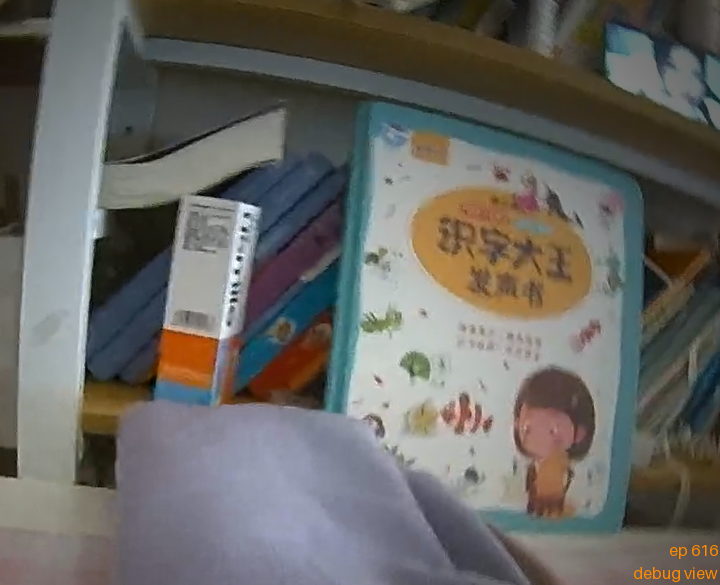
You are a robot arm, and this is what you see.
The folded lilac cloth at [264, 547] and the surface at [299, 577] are 1.9 cm apart.
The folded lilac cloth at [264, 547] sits 21.8 cm from the camera.
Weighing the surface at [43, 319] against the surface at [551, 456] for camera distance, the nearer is the surface at [43, 319].
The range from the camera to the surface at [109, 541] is 31.9 cm.
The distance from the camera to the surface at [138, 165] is 40.9 cm.
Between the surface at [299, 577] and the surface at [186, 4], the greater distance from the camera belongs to the surface at [186, 4].
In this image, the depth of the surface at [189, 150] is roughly 41.7 cm.
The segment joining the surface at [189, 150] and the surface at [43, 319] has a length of 14.2 cm.
